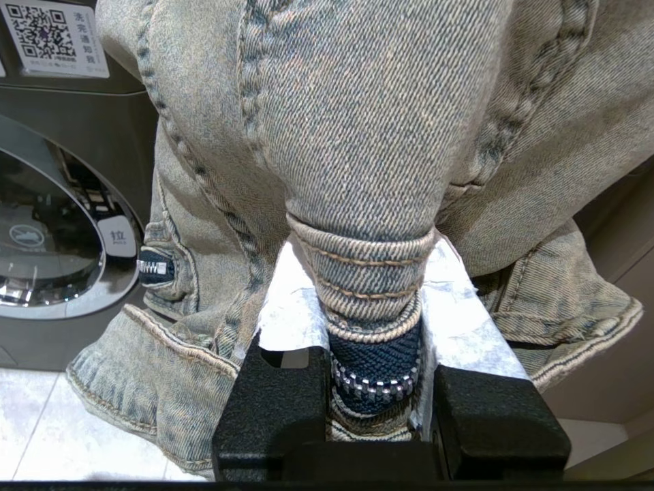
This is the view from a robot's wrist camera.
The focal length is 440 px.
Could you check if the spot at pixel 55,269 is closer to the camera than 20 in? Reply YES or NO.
NO
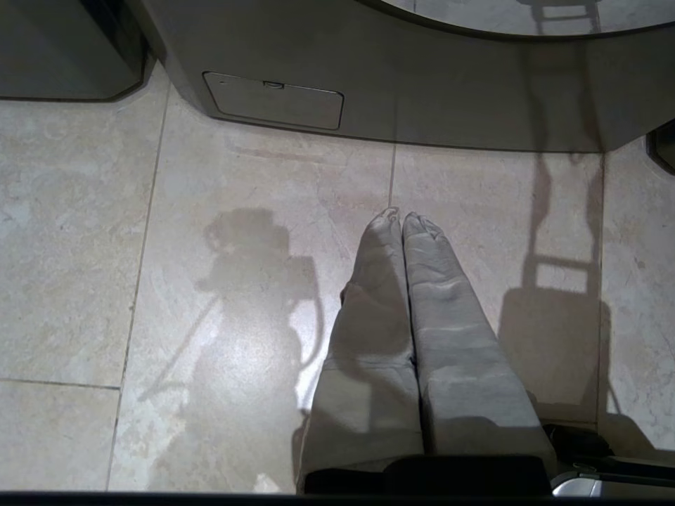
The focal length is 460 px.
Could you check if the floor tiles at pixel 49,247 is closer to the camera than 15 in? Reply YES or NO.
NO
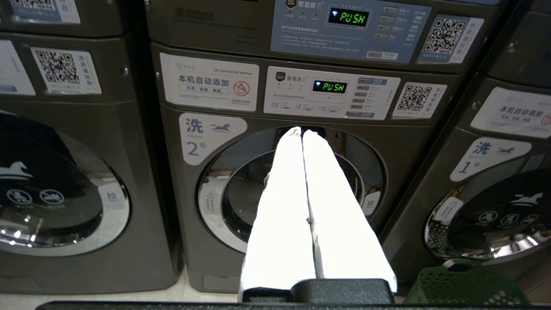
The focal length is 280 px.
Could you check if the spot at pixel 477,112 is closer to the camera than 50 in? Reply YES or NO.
YES
